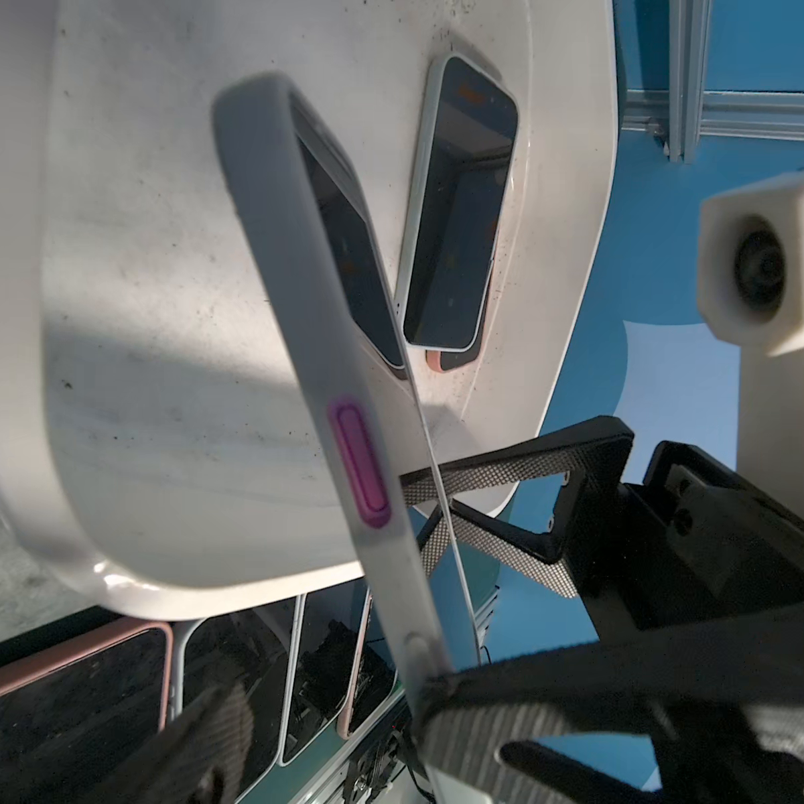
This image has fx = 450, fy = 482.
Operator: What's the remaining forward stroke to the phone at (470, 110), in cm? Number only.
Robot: 24.6
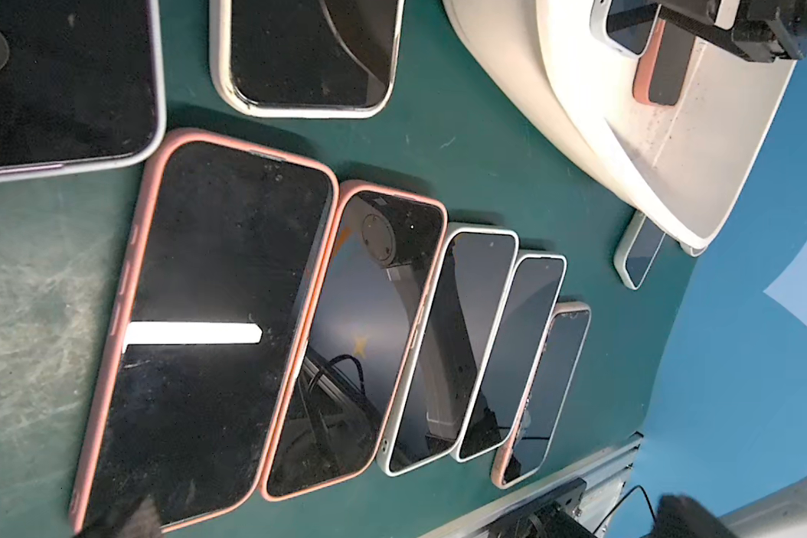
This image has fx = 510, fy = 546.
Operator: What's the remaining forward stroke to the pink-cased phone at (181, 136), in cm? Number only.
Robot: 9.4
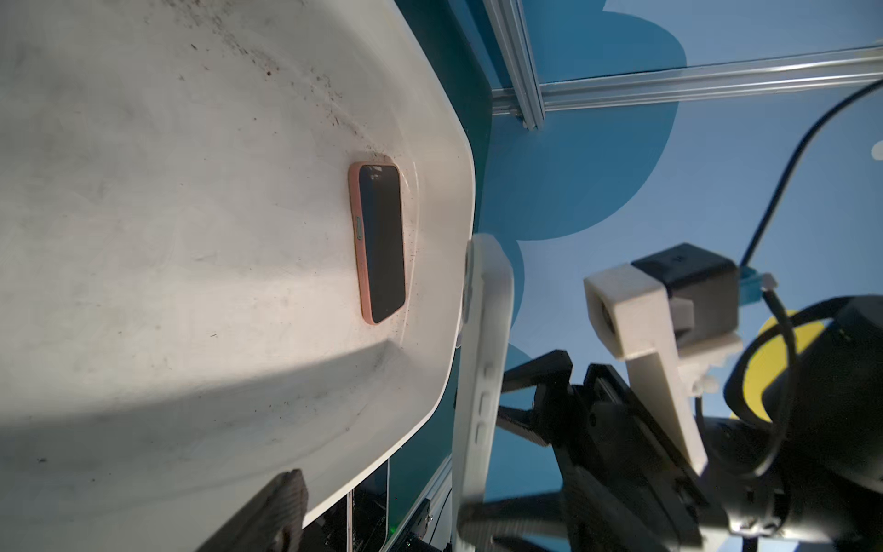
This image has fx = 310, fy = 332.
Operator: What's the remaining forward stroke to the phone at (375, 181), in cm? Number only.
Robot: 23.9
